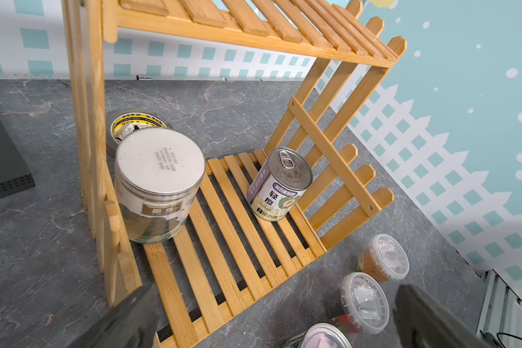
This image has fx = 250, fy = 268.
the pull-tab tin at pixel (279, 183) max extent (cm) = 11.0
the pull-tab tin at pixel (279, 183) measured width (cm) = 6.9
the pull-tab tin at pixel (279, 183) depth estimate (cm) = 33.9
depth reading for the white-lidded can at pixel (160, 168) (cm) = 24.3
